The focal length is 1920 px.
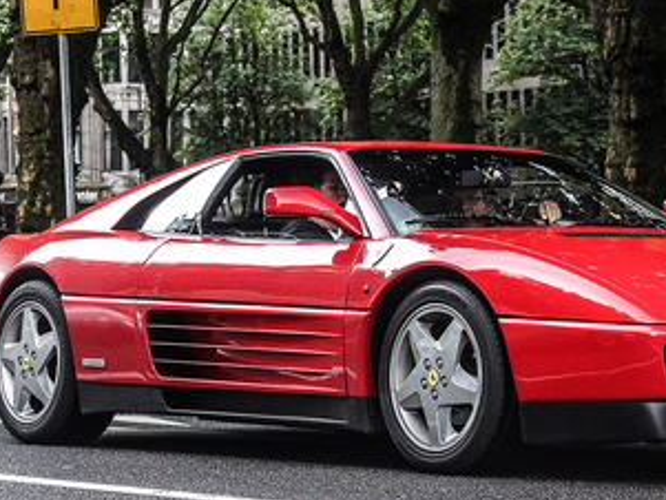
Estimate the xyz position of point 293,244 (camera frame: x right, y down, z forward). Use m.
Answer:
(-0.17, -0.02, 8.08)

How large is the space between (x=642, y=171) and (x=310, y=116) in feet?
131

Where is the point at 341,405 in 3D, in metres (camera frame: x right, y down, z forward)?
(0.04, 0.63, 7.70)

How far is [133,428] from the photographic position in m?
10.3

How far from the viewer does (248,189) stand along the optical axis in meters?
8.68

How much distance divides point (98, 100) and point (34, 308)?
3204 cm

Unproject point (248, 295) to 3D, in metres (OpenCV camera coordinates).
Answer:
(-0.35, 0.19, 8.14)

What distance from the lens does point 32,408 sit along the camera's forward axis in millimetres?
9269

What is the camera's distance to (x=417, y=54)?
50.6 m

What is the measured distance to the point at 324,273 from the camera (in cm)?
784

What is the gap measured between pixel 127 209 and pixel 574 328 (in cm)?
301

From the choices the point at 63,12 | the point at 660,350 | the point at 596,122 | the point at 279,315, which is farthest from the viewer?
the point at 596,122

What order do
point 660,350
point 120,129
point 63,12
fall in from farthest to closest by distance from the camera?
point 120,129 → point 63,12 → point 660,350

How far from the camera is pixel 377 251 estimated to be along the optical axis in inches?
302

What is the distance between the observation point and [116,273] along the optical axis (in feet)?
29.0

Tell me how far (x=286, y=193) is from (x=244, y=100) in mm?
44676

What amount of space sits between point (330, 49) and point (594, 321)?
3184 centimetres

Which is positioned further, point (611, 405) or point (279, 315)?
point (279, 315)

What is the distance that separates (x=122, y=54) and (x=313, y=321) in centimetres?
6157

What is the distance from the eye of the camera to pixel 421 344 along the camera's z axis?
7.36 meters

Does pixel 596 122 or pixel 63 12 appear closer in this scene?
pixel 63 12

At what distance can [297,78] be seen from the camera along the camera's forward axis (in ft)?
173

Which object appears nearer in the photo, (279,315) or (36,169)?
(279,315)
